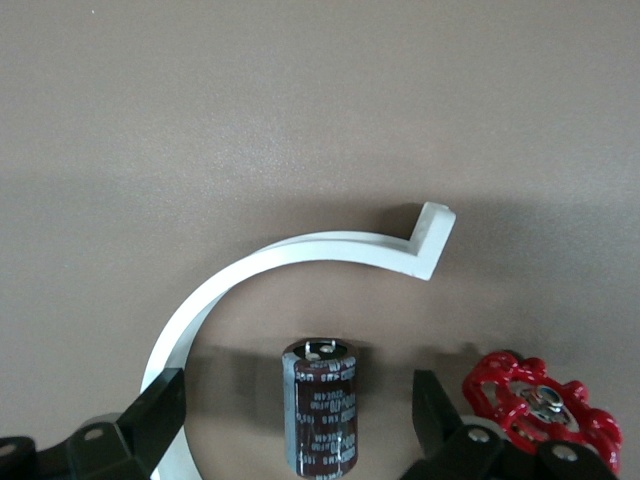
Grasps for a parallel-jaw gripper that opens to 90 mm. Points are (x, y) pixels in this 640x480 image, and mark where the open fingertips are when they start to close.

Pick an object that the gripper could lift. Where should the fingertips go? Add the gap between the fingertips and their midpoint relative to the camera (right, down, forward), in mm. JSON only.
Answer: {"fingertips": [[265, 218], [296, 287]], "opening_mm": 32, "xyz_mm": [-17, 4, 161]}

